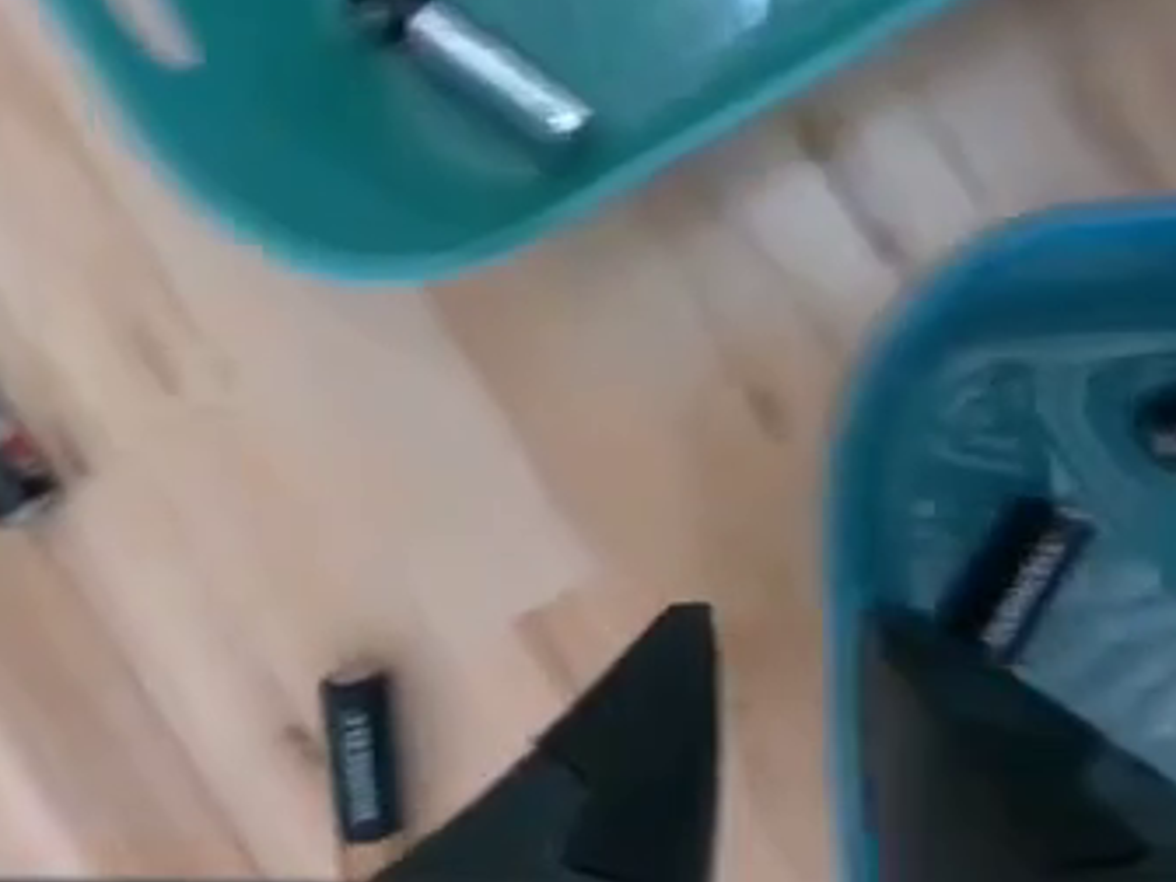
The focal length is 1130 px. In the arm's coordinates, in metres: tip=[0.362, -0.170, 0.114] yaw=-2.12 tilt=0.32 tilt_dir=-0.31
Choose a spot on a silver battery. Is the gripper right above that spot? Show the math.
Silver battery: pixel (467, 40)
Going straight down, the gripper lands at: (771, 535)
Error right in the image ~ -0.056 m
Error up in the image ~ 0.091 m
Image right, in the arm's axes = (cos(yaw), sin(yaw)) = (cos(-2.12), sin(-2.12)) = (-0.522, -0.853)
Image up, in the arm's axes = (-sin(yaw), cos(yaw)) = (0.853, -0.522)
Move = error right * image right + error up * image up = -0.056 * (-0.522, -0.853) + 0.091 * (0.853, -0.522) = (0.107, 0.000) m
New position = tip + move = (0.362, -0.170) + (0.107, 0.000) = (0.469, -0.170) m
Distance to move = sqrt(0.107**2 + 0.000**2) = 0.107 m
Lined up (within 0.02 m)? 0.107 >= 0.02, so no
